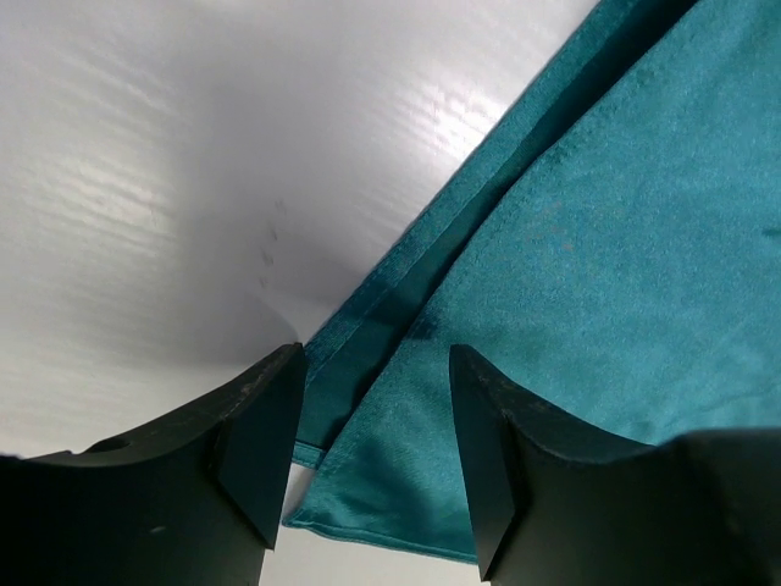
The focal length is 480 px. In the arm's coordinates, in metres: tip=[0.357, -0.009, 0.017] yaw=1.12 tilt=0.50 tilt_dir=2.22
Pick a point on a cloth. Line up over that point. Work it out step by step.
Cloth: at (616, 283)
Spot straight below the gripper: (372, 345)
Gap right in the image ≈ 0.089 m
Gap up in the image ≈ 0.011 m
Image right, in the arm's axes = (cos(yaw), sin(yaw)) = (cos(1.12), sin(1.12)) = (0.436, 0.900)
Image up, in the arm's axes = (-sin(yaw), cos(yaw)) = (-0.900, 0.436)
Move = gap right × image right + gap up × image up = 0.089 × (0.436, 0.900) + 0.011 × (-0.900, 0.436) = (0.029, 0.085) m
Target = tip + move = (0.357, -0.009) + (0.029, 0.085) = (0.386, 0.076) m
Distance to move = √(0.029² + 0.085²) = 0.090 m
Lined up before moving (within 0.02 m)? 0.090 ≥ 0.02, so no
